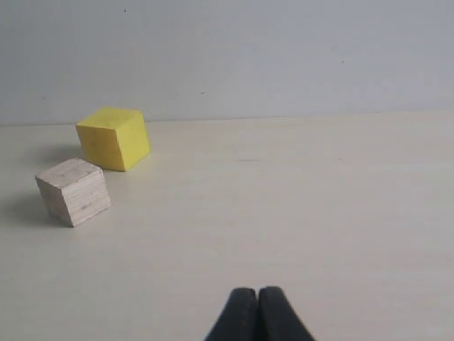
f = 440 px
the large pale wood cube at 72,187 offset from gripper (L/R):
Left by 7.2 in.
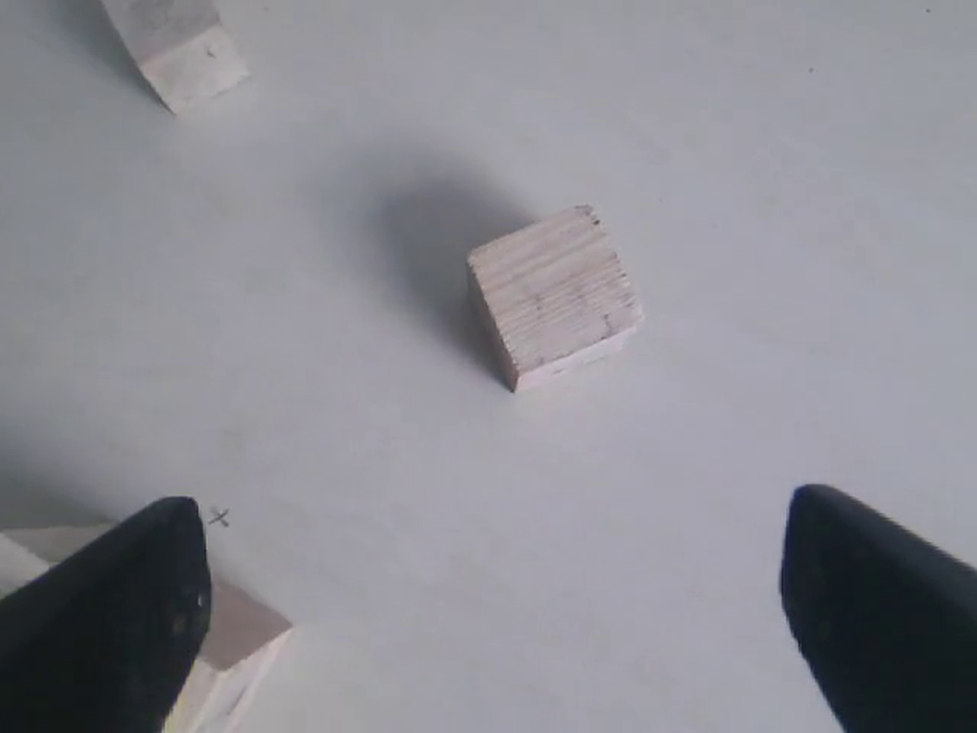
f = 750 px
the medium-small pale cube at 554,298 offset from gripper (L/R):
Right by 1.0 in.
